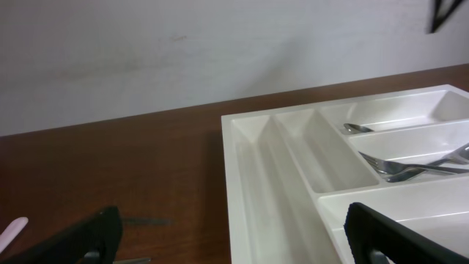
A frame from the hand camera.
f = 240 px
How far must the arm move sideways so the gripper is aligned with the thin metal utensil seen at column 458, row 157?
32.4 cm to the right
I need to line up with the fork seen at column 386, row 167. How far sideways?
21.8 cm to the right
How far should I advance the hand so its fingertips are level with the fork seen at column 386, row 167?
21.3 cm
What's the depth to the thin metal utensil seen at column 458, row 157?
34.2 cm
